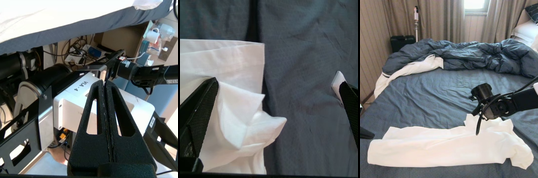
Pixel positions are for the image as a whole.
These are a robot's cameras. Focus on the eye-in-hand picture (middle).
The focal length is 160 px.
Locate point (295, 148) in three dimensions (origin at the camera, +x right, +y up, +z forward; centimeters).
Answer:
(5.1, -11.8, 31.8)

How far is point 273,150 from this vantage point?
261 millimetres

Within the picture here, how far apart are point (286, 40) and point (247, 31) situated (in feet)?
0.31

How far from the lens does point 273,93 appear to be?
0.23m

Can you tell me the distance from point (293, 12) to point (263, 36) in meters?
0.11

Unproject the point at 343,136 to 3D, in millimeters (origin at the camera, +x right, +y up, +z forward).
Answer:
(229, -146, 499)

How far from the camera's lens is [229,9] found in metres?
0.18

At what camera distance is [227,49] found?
17.5 centimetres

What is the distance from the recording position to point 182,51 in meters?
0.15

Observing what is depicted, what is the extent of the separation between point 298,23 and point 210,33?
0.19 metres

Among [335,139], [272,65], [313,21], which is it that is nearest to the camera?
[272,65]

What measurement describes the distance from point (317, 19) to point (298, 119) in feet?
0.70

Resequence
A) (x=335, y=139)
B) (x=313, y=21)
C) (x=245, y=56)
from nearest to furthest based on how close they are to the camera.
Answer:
(x=245, y=56) → (x=313, y=21) → (x=335, y=139)

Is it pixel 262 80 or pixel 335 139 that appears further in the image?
pixel 335 139

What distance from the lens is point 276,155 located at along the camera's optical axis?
10.43 inches

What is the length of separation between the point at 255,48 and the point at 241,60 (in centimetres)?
2.5

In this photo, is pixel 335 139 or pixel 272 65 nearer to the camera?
pixel 272 65

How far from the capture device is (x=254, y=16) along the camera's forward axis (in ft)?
0.67

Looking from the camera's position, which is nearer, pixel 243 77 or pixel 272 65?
pixel 243 77

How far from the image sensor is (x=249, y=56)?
0.640 ft

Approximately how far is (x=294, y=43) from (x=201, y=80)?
189 millimetres

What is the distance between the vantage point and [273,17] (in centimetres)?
24.6

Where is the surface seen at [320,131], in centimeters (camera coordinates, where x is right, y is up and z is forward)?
(12.3, -10.3, 39.0)
